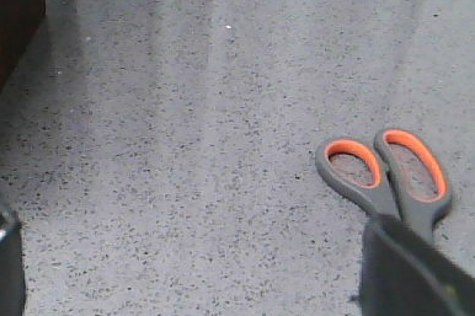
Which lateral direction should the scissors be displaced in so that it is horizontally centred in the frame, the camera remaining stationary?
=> left
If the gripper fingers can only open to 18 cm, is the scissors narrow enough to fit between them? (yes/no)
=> yes
